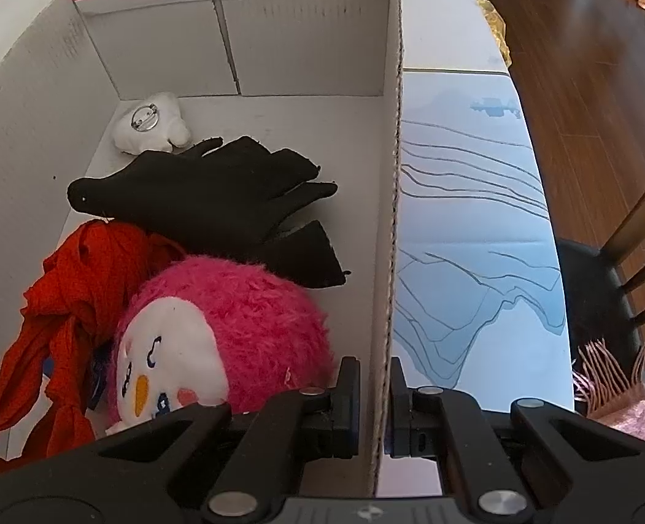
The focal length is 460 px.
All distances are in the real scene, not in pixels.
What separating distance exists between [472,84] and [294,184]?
161 millimetres

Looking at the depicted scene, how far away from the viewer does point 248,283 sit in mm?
153

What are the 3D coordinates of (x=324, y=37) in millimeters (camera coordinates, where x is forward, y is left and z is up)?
(255, 1, 136)

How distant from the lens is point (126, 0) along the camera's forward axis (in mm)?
230

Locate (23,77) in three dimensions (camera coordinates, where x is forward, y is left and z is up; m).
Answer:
(0.208, 0.177, 0.105)

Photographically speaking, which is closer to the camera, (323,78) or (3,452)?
(3,452)

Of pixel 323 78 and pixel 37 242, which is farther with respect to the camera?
pixel 323 78

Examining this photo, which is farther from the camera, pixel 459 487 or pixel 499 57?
pixel 499 57

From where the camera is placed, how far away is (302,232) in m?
0.19

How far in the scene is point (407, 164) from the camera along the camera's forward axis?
0.878ft

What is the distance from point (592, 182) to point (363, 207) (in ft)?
3.80

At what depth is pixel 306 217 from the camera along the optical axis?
0.833 ft

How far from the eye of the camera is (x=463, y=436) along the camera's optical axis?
71mm

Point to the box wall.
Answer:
[389, 217]

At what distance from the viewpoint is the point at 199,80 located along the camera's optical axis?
29.4cm

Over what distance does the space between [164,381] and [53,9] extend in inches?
9.36

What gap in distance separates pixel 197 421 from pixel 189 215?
0.13 metres

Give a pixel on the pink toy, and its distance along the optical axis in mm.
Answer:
[225,322], 142 mm

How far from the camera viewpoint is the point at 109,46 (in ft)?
0.88
